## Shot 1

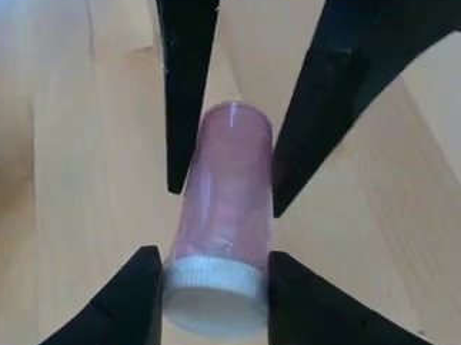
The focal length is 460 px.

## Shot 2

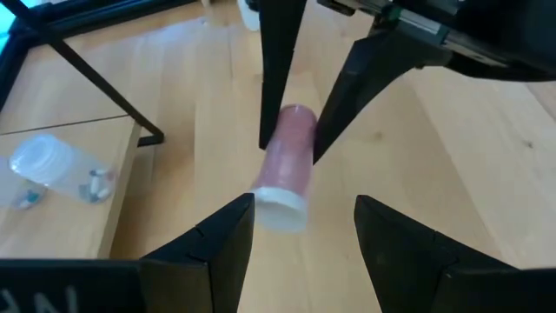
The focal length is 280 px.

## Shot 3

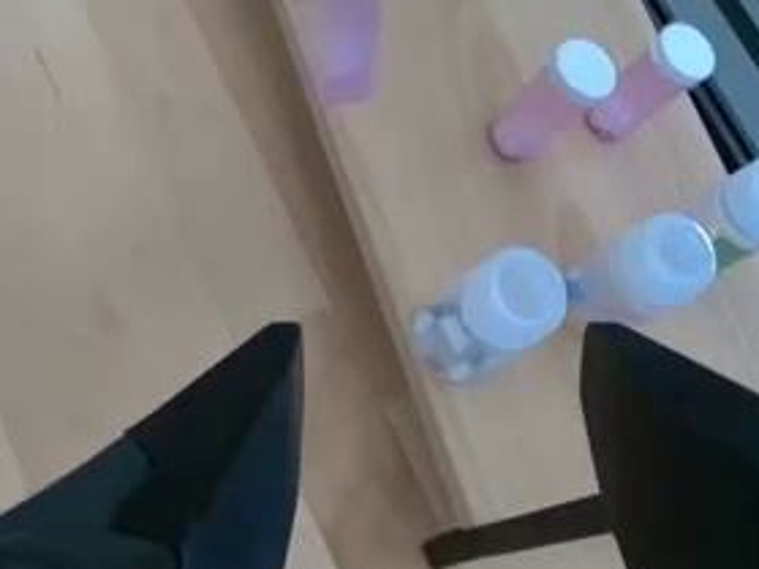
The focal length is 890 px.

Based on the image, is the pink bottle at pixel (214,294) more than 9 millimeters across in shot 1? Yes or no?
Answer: Yes.
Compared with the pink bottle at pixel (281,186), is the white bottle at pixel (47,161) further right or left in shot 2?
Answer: Left.
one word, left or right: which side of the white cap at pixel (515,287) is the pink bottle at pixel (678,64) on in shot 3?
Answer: Right.
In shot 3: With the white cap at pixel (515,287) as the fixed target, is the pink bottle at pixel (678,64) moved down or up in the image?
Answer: Down.
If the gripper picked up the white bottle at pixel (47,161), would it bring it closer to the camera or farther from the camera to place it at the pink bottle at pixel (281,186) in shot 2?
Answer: Closer.
